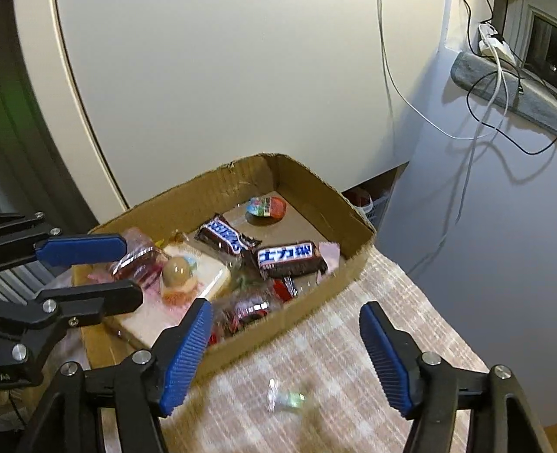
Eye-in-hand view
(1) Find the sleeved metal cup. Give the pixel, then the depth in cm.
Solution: No sleeved metal cup in view, so I can't say.
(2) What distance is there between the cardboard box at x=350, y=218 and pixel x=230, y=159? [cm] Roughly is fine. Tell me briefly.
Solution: The distance is about 19 cm.
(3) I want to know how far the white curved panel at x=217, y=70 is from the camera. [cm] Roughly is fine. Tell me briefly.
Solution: The depth is 25 cm.
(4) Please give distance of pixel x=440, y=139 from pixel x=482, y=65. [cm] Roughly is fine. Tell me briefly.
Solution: The distance is about 22 cm.
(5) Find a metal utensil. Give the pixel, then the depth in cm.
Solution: This image doesn't seem to have a metal utensil in it.
